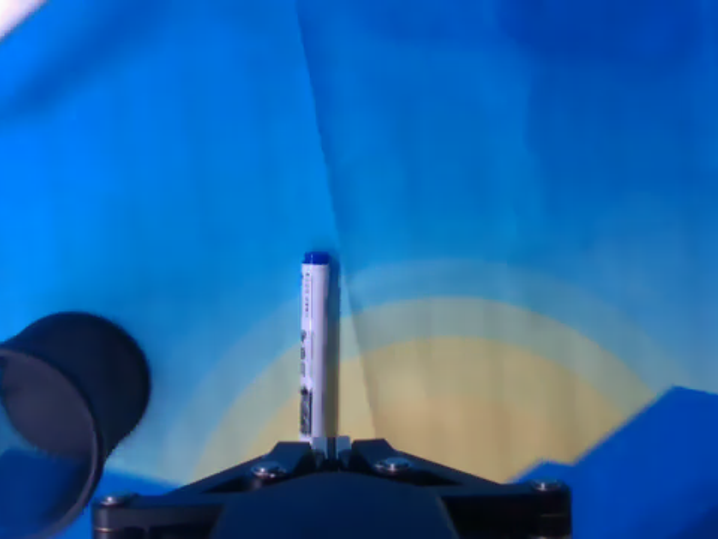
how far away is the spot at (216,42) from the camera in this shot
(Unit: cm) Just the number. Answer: 35.8
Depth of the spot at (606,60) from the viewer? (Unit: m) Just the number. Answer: 0.375
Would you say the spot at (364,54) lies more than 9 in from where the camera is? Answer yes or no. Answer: yes
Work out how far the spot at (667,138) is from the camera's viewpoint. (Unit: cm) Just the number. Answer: 38.1
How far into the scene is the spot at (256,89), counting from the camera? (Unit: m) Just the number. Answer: 0.362
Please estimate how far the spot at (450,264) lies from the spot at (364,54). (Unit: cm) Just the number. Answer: 12.4
